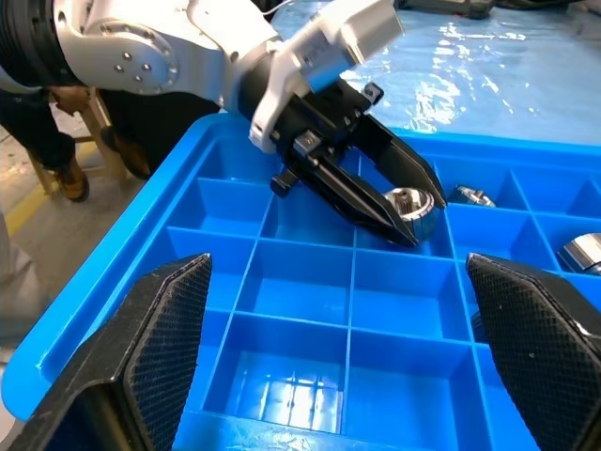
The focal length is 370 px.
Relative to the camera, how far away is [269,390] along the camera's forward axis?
174mm

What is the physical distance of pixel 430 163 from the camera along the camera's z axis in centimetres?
24.8

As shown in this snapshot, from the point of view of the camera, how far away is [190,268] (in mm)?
89

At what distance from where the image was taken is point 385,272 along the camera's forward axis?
19.8 cm

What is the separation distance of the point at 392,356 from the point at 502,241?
110 millimetres

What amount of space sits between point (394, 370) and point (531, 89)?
0.429 meters

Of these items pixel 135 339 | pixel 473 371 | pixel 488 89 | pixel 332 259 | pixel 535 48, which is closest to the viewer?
pixel 135 339

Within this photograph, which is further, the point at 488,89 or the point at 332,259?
the point at 488,89

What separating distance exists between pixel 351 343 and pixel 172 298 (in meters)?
0.112

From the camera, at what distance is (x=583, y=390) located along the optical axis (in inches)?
2.42

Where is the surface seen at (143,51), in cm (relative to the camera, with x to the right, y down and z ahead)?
(-8.7, -10.1, 20.7)

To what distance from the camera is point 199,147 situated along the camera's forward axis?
0.248 m

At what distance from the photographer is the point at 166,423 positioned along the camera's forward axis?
0.229ft

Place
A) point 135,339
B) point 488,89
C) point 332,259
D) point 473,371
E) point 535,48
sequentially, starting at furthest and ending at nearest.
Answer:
point 535,48, point 488,89, point 332,259, point 473,371, point 135,339

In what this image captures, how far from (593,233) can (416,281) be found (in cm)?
10.2

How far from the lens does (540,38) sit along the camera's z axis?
0.601m

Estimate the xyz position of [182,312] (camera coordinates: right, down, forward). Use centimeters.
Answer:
(-2.5, 1.8, 8.0)

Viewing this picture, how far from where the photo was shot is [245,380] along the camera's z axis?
177 mm

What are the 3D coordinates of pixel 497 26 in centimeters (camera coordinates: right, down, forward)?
(36.0, -36.1, 64.9)

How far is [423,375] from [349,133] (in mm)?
139

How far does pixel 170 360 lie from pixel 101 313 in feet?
0.339

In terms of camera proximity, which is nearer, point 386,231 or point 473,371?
point 473,371

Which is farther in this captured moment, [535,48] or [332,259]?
[535,48]
